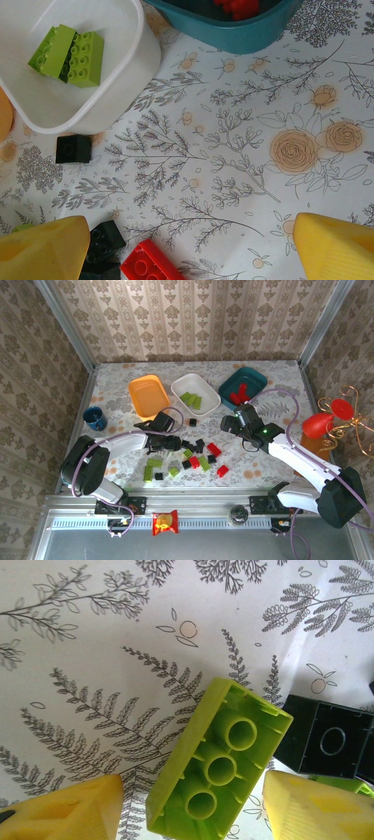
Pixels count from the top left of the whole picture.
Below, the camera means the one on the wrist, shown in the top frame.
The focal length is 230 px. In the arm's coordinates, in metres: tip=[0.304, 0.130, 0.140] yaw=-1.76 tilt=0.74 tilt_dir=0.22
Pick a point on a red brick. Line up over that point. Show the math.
Red brick: pixel (149, 263)
Going straight down, the gripper lands at: (236, 206)
Gap right in the image ~ -0.079 m
Gap up in the image ~ -0.049 m
Image right, in the arm's axes = (cos(yaw), sin(yaw)) = (cos(-1.76), sin(-1.76)) = (-0.188, -0.982)
Image up, in the arm's axes = (-sin(yaw), cos(yaw)) = (0.982, -0.188)
Move = gap right * image right + gap up * image up = -0.079 * (-0.188, -0.982) + (-0.049) * (0.982, -0.188) = (-0.033, 0.087) m
Target = tip + move = (0.304, 0.130) + (-0.033, 0.087) = (0.271, 0.217) m
Length of the move = sqrt((-0.033)**2 + 0.087**2) = 0.093 m
Already lined up (within 0.02 m)? 0.093 >= 0.02, so no
